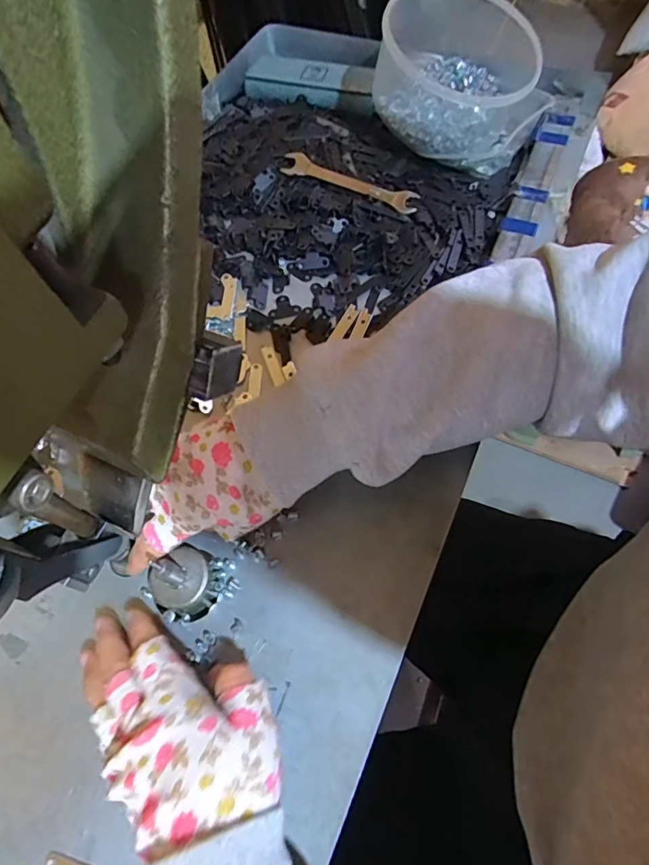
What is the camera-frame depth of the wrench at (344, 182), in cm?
48.7
